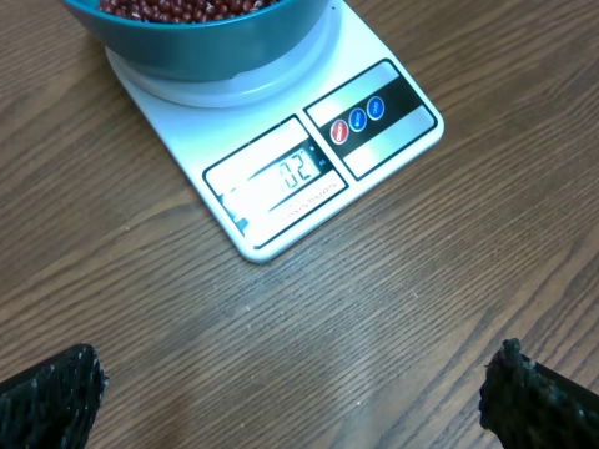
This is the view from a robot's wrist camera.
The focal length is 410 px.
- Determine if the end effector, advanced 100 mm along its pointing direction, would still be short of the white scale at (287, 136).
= Yes
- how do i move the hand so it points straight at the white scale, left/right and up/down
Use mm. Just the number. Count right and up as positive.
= (-8, +13)
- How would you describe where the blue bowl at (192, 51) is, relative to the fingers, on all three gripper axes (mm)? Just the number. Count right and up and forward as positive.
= (-49, +62, +128)
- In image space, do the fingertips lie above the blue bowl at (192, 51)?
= No
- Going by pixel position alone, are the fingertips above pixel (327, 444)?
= Yes
